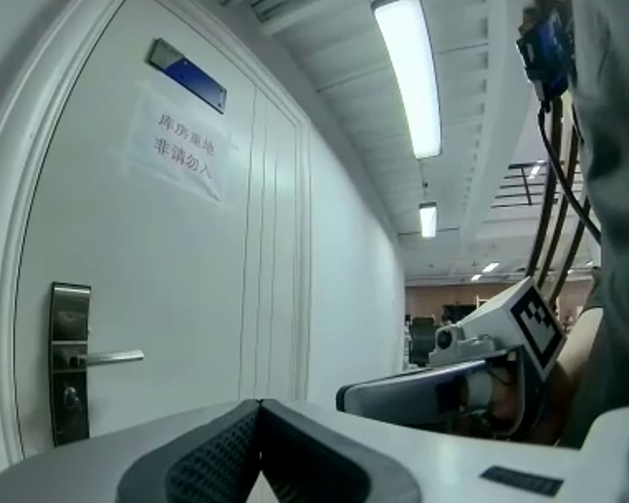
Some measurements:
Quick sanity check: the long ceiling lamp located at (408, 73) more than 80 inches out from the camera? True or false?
False.

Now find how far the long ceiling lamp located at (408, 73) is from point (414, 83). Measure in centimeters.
7.6 centimeters.

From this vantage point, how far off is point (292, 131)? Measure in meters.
1.166 meters.

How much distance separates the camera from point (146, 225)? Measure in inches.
18.3 inches.

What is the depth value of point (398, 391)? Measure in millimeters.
141 millimeters.

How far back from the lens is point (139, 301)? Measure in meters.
0.427 meters.

